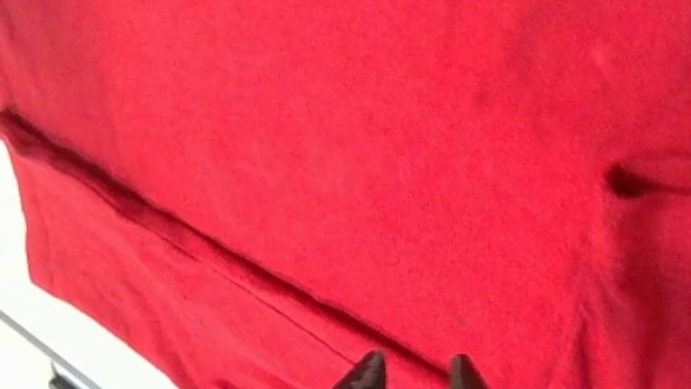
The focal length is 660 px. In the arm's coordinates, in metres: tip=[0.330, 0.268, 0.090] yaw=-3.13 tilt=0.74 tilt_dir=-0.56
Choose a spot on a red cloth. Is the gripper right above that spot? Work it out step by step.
Red cloth: pixel (618, 144)
Spot straight below the gripper: (566, 256)
Offset right in the image: about 0.012 m
Offset up in the image: about 0.038 m
Image right, in the arm's axes = (cos(yaw), sin(yaw)) = (cos(-3.13), sin(-3.13)) = (-1.000, -0.012)
Image up, in the arm's axes = (-sin(yaw), cos(yaw)) = (0.012, -1.000)
Move = offset right * image right + offset up * image up = 0.012 * (-1.000, -0.012) + 0.038 * (0.012, -1.000) = (-0.012, -0.038) m
New position = tip + move = (0.330, 0.268) + (-0.012, -0.038) = (0.318, 0.230) m
Distance to move = sqrt((-0.012)^2 + (-0.038)^2) = 0.040 m
Lined up (within 0.02 m)? 0.040 >= 0.02, so no
